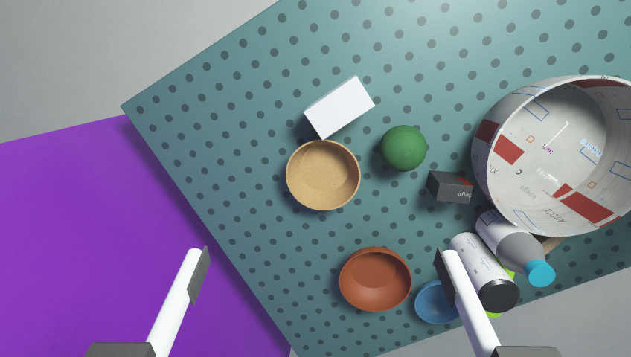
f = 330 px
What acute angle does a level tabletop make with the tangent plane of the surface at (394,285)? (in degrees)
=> 45
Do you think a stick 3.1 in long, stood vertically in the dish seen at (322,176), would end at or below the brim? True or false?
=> false
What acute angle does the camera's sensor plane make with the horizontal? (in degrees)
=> 20
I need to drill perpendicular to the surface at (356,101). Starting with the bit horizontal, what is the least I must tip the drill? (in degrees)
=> 90
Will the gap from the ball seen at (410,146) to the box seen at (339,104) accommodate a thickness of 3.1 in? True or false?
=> false
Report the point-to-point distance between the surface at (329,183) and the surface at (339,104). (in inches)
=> 5.8
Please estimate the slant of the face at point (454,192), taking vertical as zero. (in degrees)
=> 90
